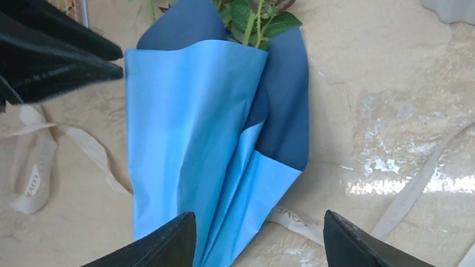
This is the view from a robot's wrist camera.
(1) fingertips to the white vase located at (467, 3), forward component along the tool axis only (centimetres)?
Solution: 18.4
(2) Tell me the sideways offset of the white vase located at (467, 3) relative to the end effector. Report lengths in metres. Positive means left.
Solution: -0.164
